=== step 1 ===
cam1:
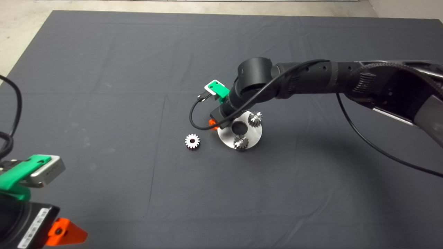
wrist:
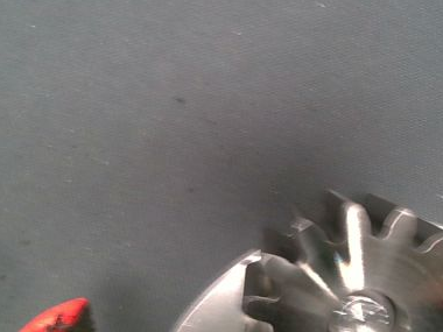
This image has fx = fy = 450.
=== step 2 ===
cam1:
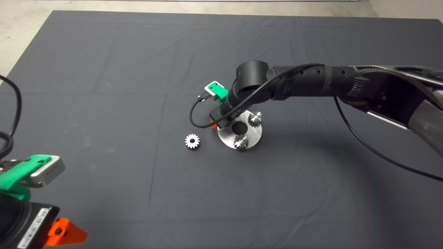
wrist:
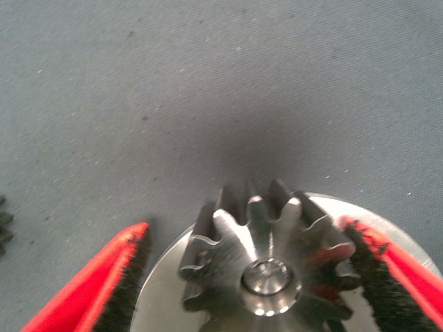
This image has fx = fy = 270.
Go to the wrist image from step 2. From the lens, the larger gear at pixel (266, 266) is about 7.5 cm away.
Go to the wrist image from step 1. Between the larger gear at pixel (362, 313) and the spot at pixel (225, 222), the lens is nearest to the larger gear at pixel (362, 313).
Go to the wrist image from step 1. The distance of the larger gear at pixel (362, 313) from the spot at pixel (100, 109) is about 8.5 cm.
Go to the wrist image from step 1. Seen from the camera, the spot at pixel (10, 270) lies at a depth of 13.0 cm.
